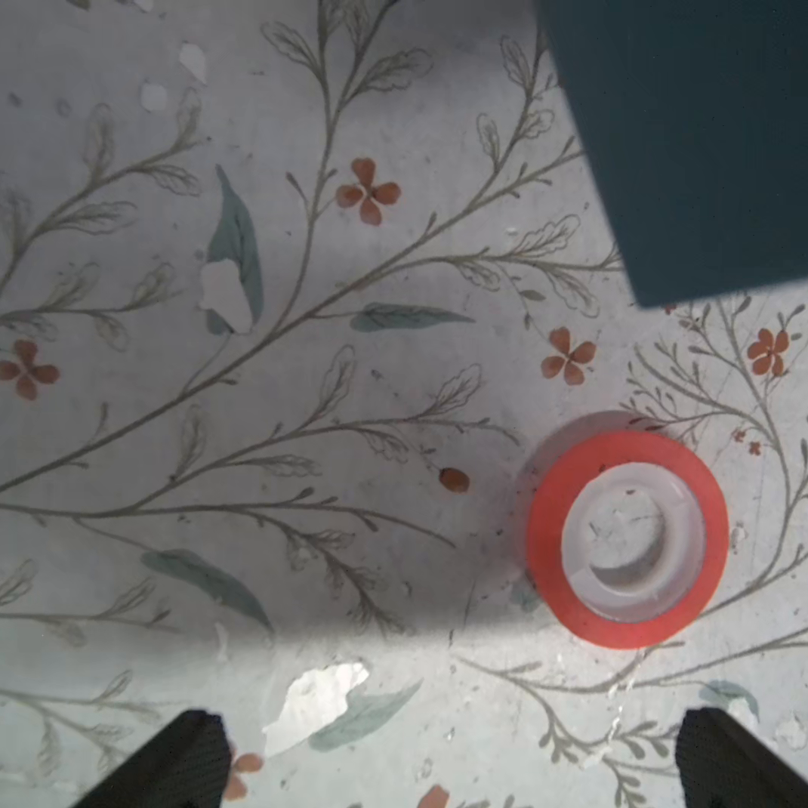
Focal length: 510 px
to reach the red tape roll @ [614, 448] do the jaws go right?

Yes

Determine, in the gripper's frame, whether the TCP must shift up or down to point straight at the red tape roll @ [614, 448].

Up

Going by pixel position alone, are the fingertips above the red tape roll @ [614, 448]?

No

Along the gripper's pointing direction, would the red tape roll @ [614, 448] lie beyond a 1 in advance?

Yes

